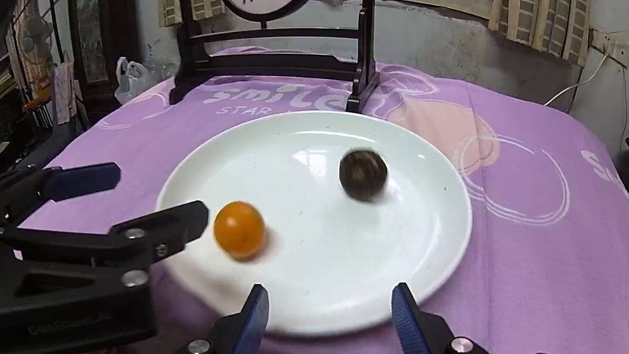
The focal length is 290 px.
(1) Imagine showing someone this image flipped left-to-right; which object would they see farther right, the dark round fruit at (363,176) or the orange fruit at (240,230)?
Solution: The orange fruit
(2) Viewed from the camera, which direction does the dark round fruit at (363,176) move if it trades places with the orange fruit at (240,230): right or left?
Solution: Left
